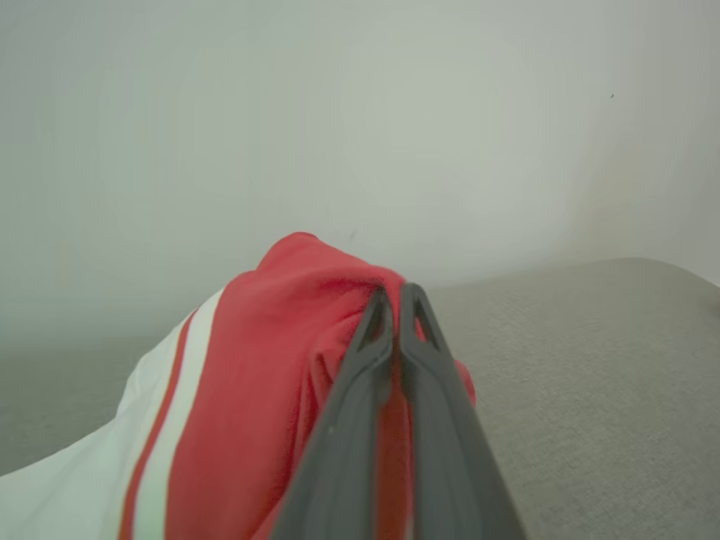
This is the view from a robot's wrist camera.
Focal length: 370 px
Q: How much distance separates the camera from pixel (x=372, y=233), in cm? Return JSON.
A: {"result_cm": 48.8}
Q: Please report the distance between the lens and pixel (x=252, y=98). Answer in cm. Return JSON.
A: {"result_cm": 37.4}
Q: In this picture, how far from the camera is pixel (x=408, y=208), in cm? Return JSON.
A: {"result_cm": 48.9}
